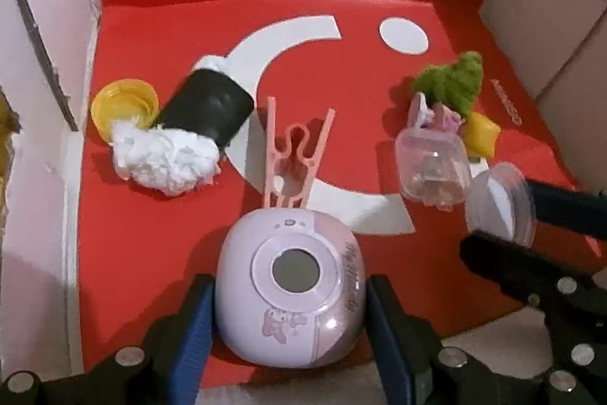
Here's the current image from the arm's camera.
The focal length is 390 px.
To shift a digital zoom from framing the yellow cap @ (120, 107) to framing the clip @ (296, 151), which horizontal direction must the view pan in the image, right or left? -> Right
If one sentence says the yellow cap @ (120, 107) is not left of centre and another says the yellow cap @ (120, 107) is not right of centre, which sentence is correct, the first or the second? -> The second
